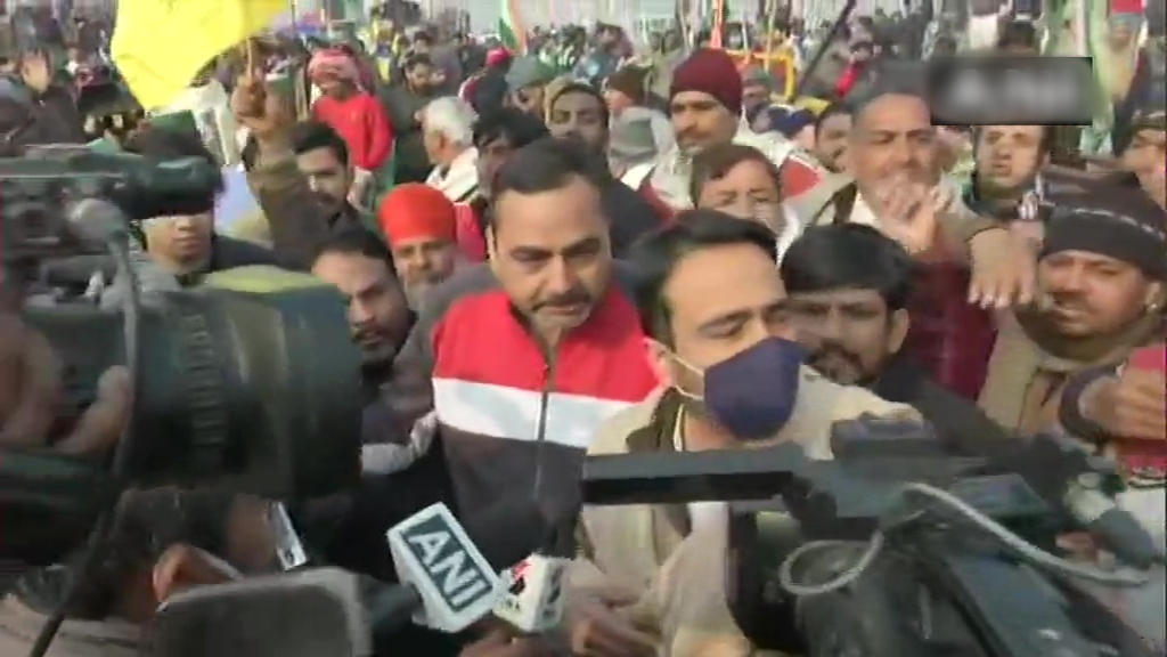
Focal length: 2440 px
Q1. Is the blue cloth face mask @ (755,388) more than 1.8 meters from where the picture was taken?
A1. yep

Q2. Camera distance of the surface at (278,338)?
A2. 2.95 meters

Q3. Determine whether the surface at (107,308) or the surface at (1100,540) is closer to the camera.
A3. the surface at (1100,540)

